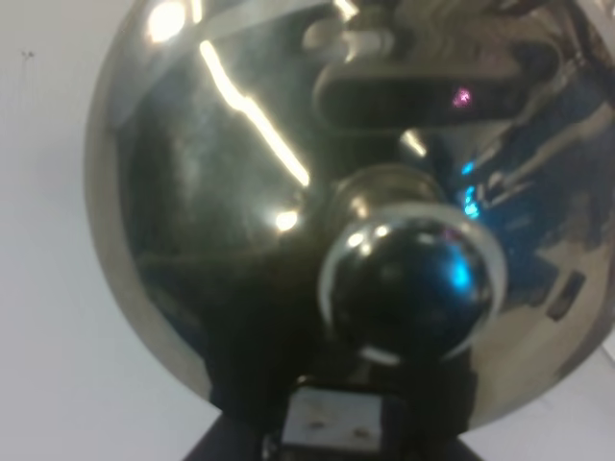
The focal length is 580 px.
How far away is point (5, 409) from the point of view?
25.4 centimetres

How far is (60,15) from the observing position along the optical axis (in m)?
0.212

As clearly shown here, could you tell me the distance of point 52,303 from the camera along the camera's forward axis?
0.247 metres

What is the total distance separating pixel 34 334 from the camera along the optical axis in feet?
0.821

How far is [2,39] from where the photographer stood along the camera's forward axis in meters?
0.214

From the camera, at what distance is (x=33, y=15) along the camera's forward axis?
0.693ft

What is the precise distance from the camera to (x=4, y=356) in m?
0.251

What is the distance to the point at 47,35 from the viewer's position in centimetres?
21.4

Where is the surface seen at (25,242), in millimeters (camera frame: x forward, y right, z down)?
(240, -117, 3)

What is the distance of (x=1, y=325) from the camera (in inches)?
9.77
